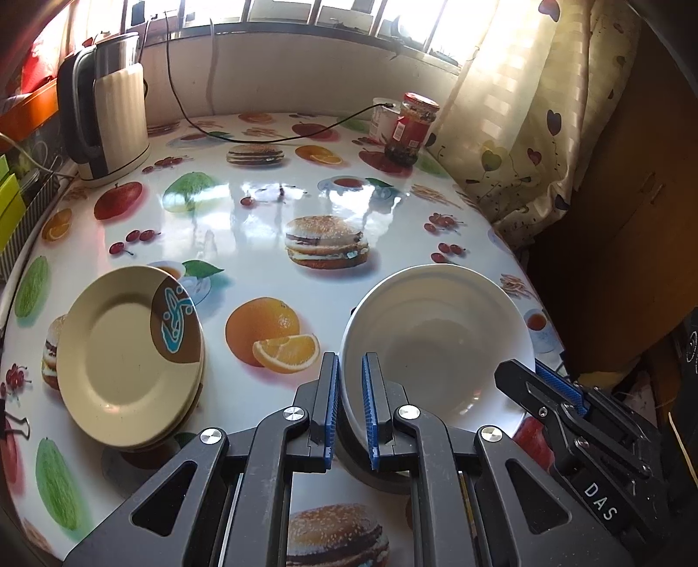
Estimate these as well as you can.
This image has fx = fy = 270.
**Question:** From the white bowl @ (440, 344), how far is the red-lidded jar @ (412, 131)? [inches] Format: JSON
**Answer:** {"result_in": 15.6}

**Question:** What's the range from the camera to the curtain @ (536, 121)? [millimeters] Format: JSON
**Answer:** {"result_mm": 440}

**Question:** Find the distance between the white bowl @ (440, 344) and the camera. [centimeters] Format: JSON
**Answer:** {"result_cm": 15.0}

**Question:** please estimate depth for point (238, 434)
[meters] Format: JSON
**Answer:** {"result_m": 0.069}

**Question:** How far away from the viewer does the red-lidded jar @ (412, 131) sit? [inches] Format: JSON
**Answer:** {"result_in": 15.4}

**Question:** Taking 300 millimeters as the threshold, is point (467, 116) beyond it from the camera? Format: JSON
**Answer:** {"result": true}

